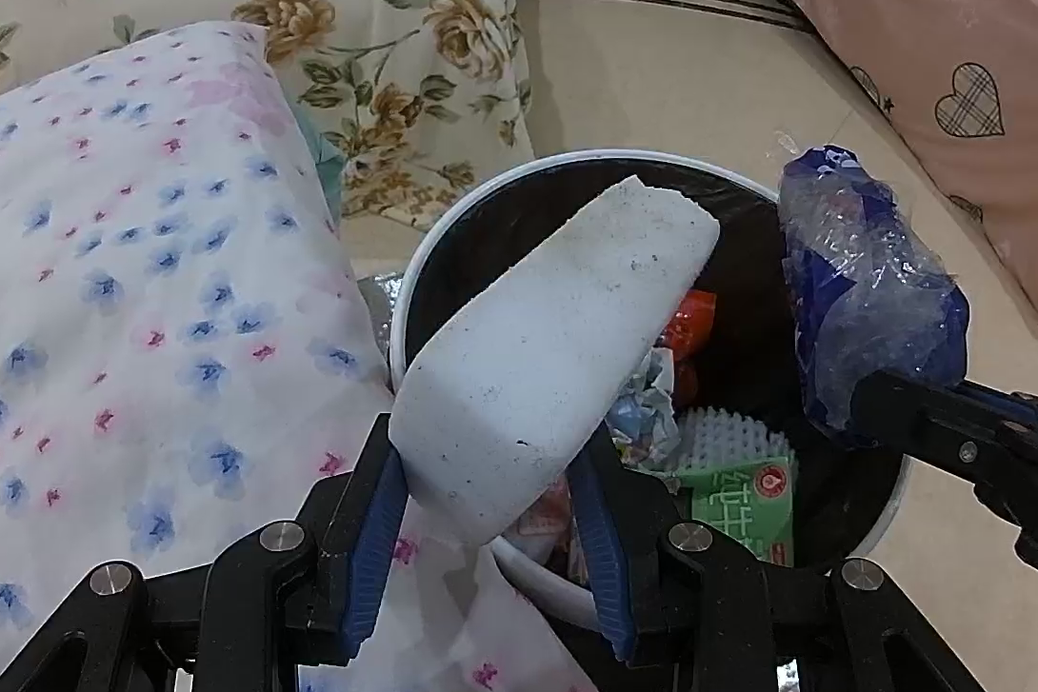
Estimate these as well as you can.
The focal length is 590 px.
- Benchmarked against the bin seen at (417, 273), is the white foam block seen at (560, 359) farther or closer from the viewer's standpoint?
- closer
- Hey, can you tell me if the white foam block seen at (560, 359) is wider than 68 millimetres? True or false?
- false
